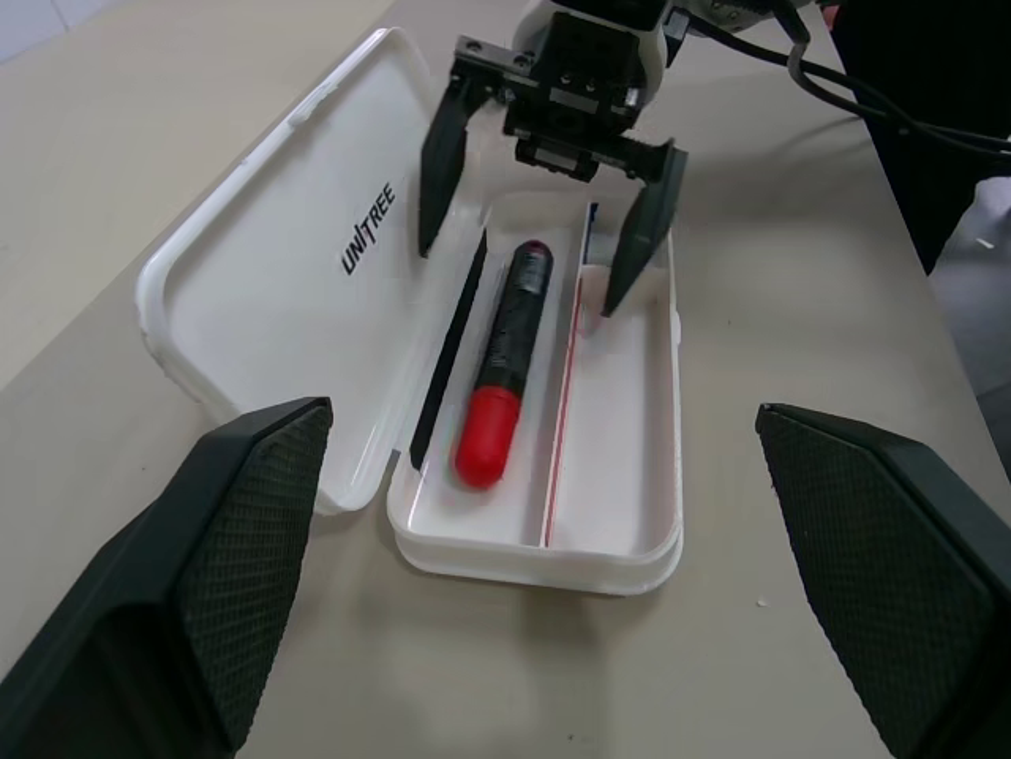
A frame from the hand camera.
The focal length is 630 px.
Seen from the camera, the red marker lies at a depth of 23 cm.
